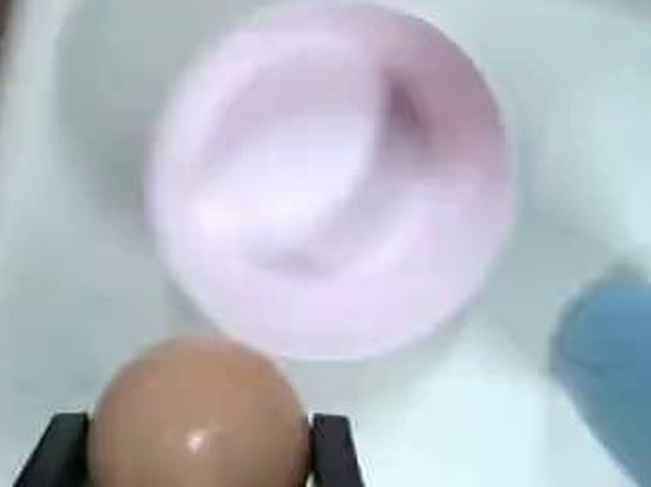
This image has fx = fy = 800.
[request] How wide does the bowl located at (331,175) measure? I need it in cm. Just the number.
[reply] 11.6
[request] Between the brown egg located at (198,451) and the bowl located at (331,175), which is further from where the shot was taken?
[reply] bowl
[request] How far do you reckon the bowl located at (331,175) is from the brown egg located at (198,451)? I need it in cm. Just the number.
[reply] 16.3
